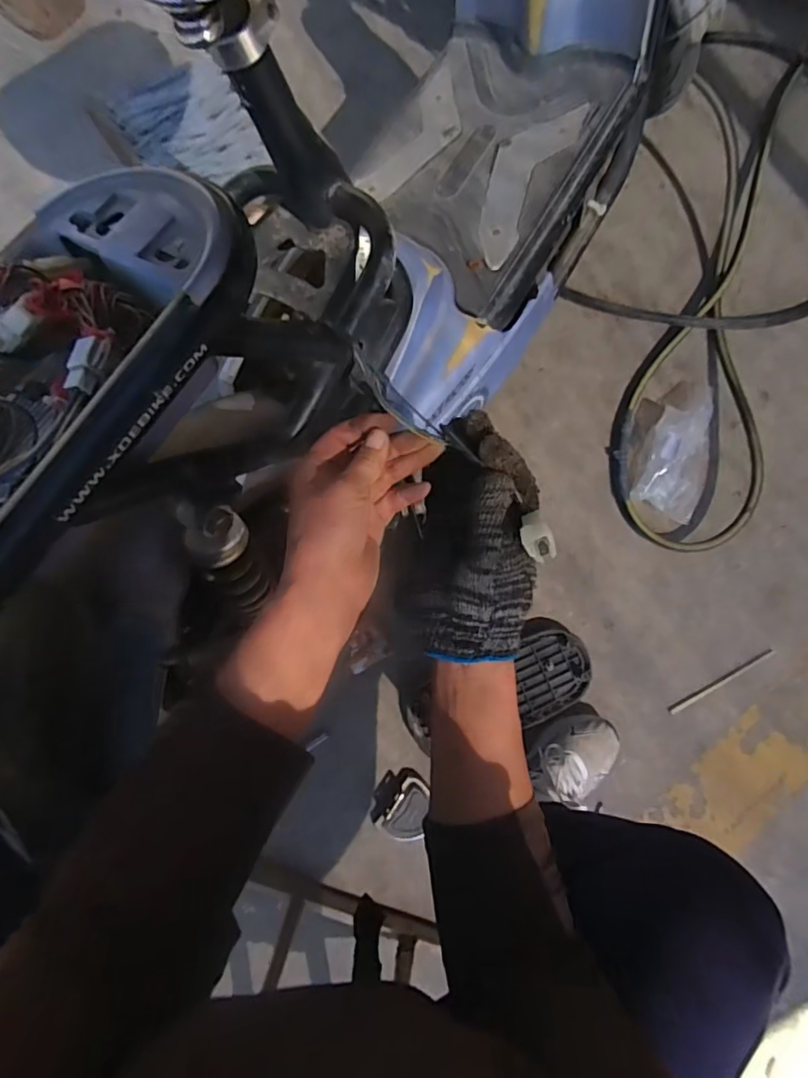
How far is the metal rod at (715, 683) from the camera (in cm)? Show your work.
Edges: (668, 712), (774, 650)
True size ≈ 19.3 cm
Size in pixels = √((774 - 668)² + (712 - 650)²) = 123 px
Focal length ≈ 550 px
Depth = focal length · true size / size in pixels = 550 · 19.3 / 123 = 86.3 cm
